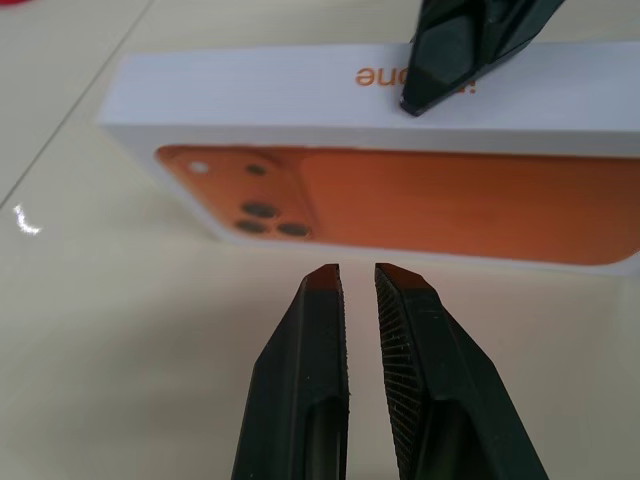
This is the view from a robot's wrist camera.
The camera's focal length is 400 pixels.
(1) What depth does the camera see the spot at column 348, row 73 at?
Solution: 0.11m
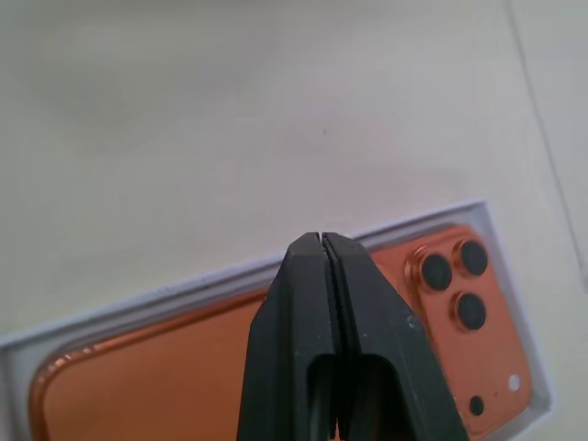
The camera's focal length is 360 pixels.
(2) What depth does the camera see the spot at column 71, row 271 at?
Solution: 0.12m
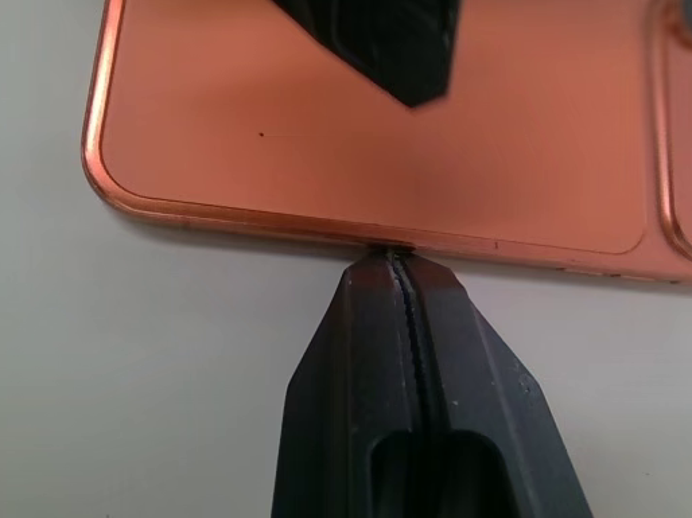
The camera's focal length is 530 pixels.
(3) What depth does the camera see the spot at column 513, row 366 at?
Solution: 0.07m
